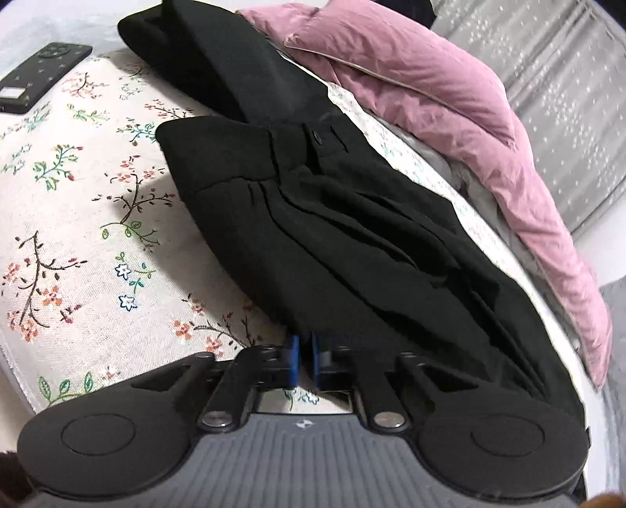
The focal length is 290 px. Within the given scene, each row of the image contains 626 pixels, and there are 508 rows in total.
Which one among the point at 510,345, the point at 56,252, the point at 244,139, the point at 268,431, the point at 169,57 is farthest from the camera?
the point at 510,345

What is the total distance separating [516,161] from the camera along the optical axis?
557 millimetres

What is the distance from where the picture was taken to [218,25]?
228 millimetres

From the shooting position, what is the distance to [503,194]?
1.862 ft

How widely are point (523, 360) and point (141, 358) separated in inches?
14.19

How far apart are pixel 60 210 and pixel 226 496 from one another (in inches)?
6.31

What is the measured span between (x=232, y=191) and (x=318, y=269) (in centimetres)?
7.6

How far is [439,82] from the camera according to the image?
54.3cm

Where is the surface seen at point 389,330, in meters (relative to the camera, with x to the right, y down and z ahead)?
(0.056, 0.043, 0.185)

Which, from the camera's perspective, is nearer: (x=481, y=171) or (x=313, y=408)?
(x=313, y=408)

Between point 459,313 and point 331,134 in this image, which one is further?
point 331,134

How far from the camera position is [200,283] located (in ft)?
0.48

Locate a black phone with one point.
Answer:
[39,74]

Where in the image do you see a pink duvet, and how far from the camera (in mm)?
(450, 110), 572 mm

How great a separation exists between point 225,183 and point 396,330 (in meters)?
0.14

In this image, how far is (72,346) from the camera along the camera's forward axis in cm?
8.9

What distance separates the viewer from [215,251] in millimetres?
141

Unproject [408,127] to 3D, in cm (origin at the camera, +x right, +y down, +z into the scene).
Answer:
(24.8, -33.3, 60.6)

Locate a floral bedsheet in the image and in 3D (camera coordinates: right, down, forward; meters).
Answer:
(78, 219), at (-0.122, -0.026, 0.121)

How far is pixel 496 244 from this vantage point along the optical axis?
0.56 m
